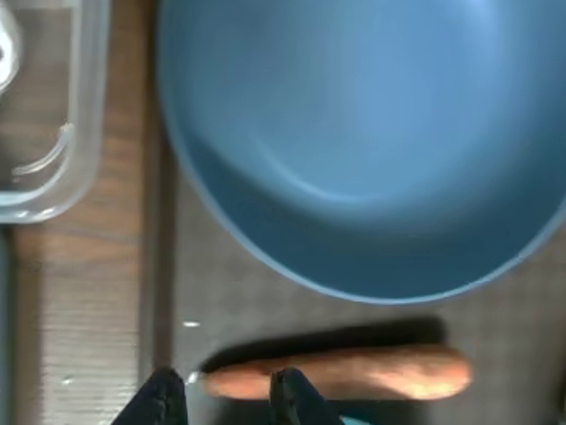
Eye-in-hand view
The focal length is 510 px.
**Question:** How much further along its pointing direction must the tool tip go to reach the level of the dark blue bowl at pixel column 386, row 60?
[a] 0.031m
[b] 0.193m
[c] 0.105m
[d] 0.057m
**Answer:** [b] 0.193m

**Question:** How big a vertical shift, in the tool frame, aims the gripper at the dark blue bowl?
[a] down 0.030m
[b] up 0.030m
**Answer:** [b] up 0.030m

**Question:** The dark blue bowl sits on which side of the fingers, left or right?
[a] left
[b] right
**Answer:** [b] right

